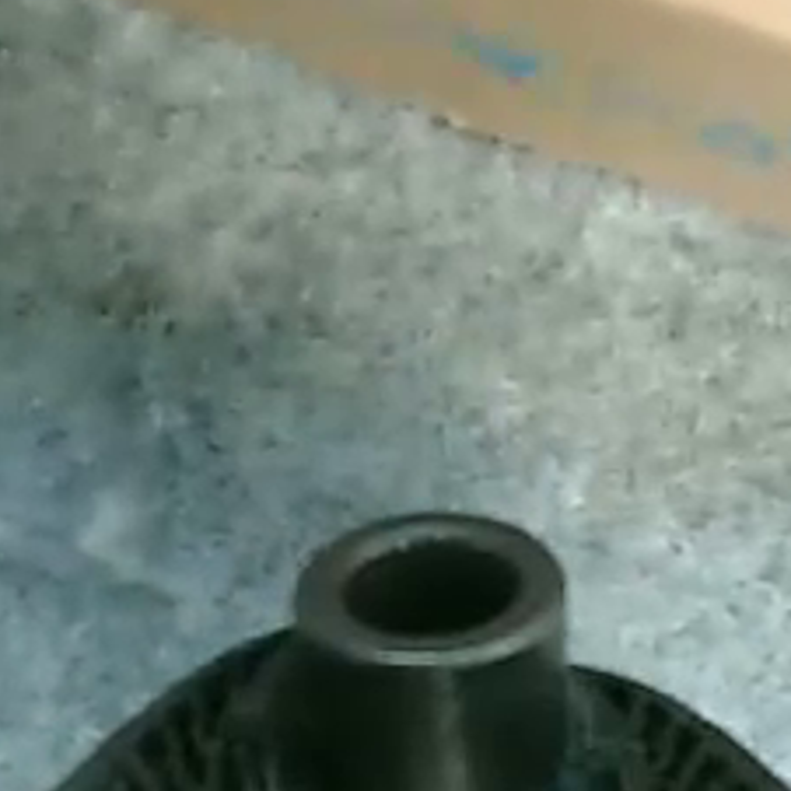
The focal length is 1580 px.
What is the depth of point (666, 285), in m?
0.164
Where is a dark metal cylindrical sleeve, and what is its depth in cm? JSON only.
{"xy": [428, 663], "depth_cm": 10.5}
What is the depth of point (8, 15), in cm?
16.8
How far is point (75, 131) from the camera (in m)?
0.166
